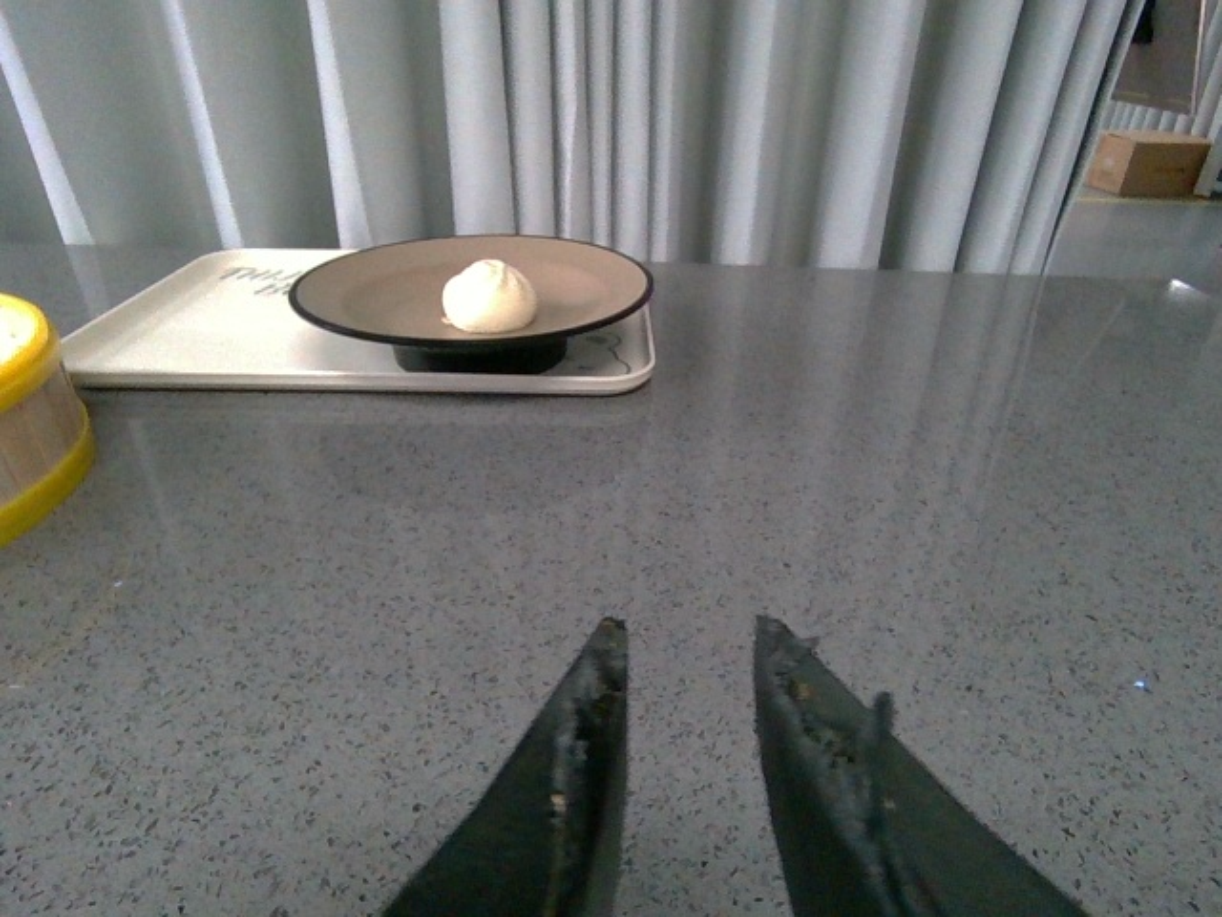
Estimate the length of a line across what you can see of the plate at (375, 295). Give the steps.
Physical size ≈ 20.6 cm
Edges: (291, 303), (646, 303)
Apparent size = 646 − 291 = 355 px
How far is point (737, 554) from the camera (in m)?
0.325
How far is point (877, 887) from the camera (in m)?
0.064
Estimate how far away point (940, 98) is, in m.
0.649
